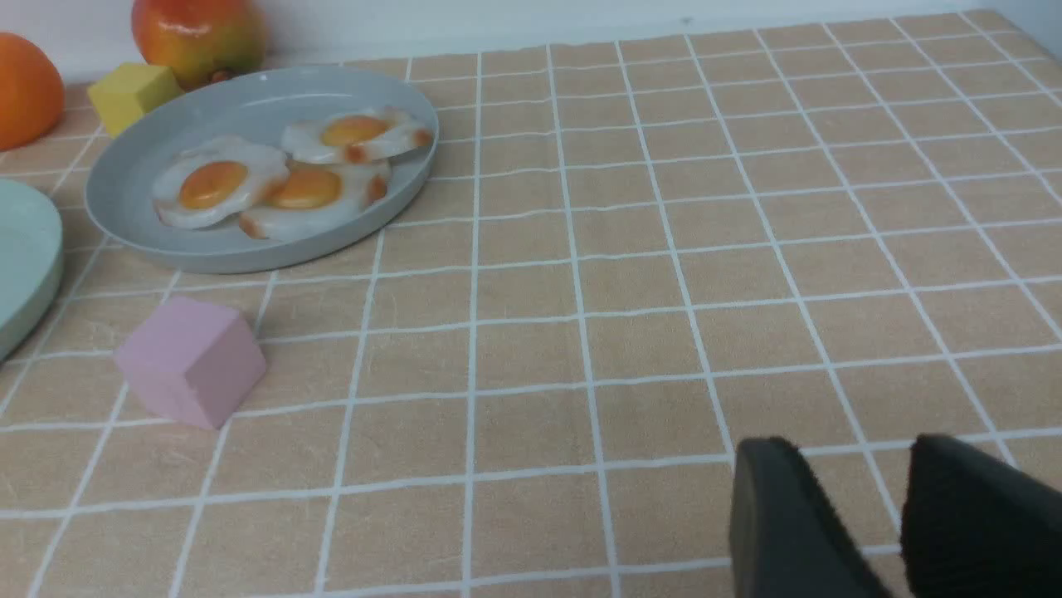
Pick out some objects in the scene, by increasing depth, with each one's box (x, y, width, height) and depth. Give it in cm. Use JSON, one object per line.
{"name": "pink cube", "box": [114, 296, 152, 133], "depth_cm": 27.6}
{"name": "light green plate", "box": [0, 179, 63, 181], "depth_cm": 38.4}
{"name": "fried egg", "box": [239, 159, 152, 83], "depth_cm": 38.9}
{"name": "fried egg", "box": [152, 135, 137, 94], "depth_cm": 39.9}
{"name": "fried egg", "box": [281, 107, 152, 57], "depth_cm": 42.1}
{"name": "yellow cube", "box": [88, 63, 95, 74], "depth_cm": 44.0}
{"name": "orange fruit", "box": [0, 32, 65, 118], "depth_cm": 45.0}
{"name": "red apple", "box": [131, 0, 136, 91], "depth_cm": 45.9}
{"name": "gray plate", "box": [85, 66, 354, 207], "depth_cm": 47.1}

